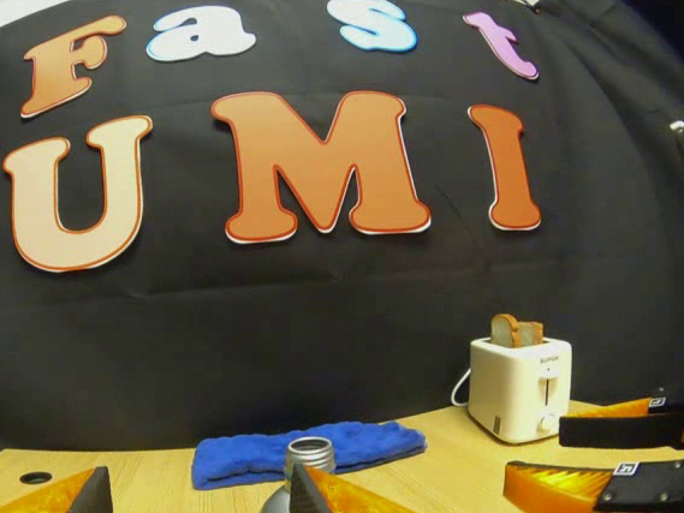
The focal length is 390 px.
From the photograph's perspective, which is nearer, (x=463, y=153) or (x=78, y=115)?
(x=78, y=115)

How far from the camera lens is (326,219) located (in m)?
0.639

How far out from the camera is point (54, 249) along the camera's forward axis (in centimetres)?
49.4

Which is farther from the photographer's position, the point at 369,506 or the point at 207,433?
the point at 207,433

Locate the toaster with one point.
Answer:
(519, 386)

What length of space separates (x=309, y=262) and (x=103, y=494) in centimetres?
53.3

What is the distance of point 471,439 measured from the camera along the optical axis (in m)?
0.566

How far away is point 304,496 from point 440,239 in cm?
65.8

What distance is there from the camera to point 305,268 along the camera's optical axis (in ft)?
2.026

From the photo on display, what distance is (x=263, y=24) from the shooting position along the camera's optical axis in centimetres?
69.0

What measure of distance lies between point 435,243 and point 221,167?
1.351 feet

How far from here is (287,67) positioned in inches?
27.00

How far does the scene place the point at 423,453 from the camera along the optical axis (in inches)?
20.54

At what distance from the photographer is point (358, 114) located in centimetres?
70.2

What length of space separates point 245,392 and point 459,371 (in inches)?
16.70

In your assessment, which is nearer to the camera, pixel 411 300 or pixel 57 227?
pixel 57 227

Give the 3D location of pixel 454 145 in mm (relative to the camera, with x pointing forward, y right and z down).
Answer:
(790, 264, -269)

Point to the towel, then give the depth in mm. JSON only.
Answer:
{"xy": [372, 443], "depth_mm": 524}

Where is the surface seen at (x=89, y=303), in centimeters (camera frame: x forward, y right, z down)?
(50.1, -39.0, 7.7)
